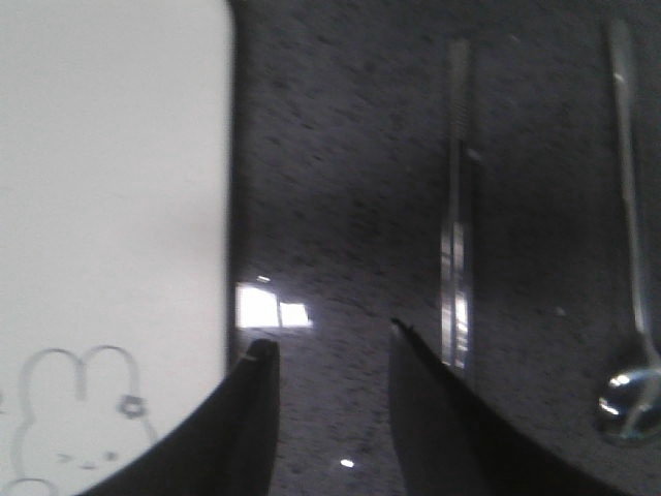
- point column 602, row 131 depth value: 20.9cm
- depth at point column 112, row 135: 20.5cm
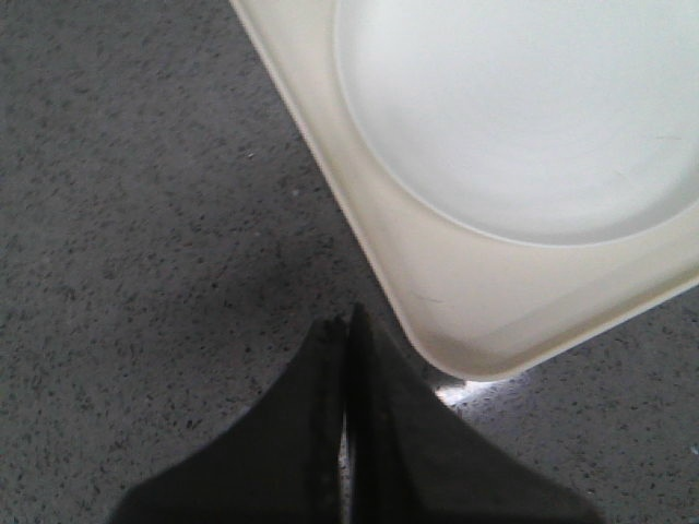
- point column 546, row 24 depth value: 24.9cm
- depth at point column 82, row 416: 23.8cm
